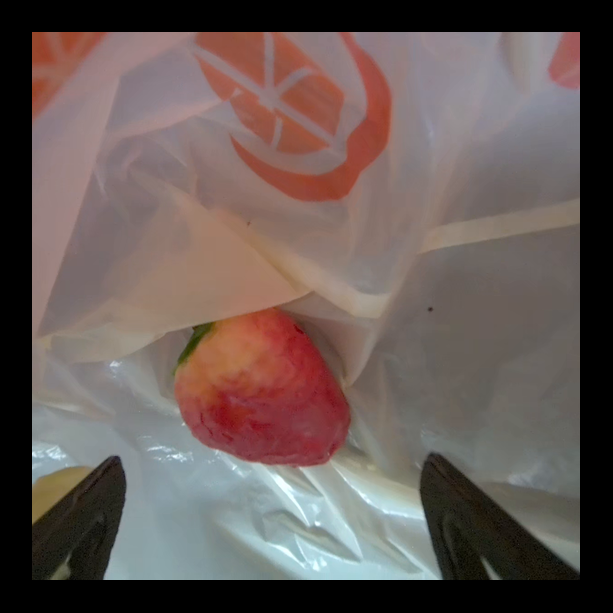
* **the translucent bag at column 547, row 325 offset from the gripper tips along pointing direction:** 3.5 cm.
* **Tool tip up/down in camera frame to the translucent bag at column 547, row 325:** Up.
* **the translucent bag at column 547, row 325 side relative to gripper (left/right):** Right.
